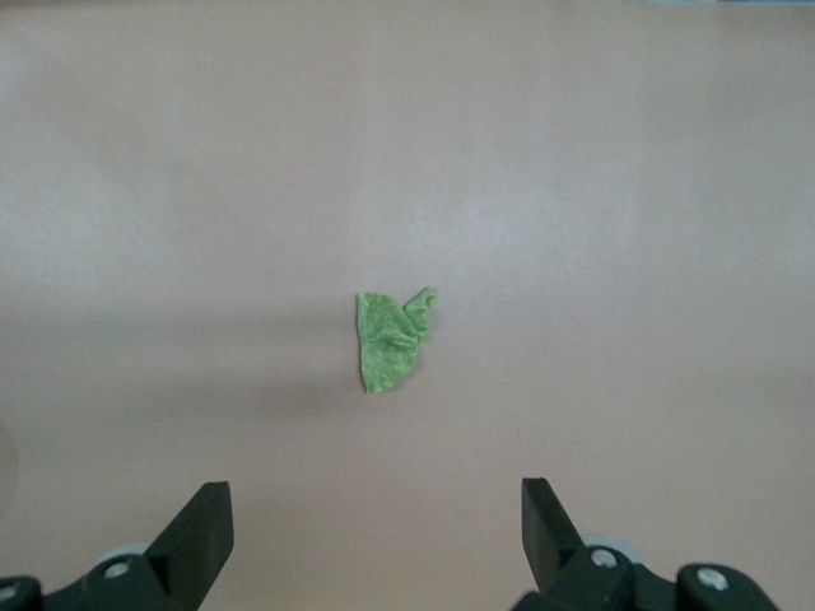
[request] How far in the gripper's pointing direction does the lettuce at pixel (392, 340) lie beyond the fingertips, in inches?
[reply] 16 in
